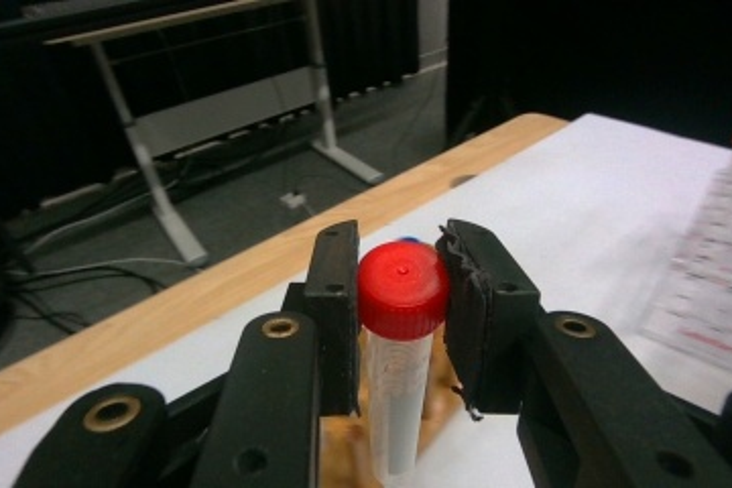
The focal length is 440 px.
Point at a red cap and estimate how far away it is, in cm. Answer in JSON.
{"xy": [403, 287], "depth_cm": 9.0}
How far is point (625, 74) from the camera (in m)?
1.058
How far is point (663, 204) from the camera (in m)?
0.466
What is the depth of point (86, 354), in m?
0.399
